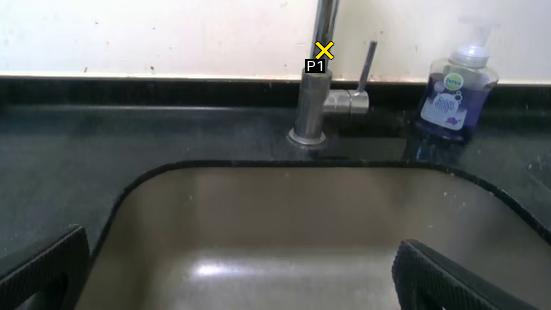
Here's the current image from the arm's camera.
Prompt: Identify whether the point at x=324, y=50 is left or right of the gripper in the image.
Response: right

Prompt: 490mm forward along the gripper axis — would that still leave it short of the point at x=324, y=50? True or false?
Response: false

